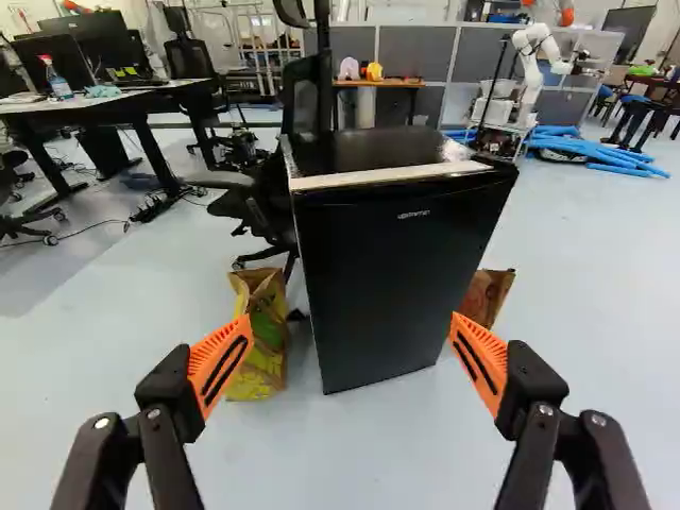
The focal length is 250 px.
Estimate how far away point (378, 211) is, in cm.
47.9
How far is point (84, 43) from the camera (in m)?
1.50
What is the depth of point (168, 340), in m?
1.11
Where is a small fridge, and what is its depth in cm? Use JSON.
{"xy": [393, 236], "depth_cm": 52.5}
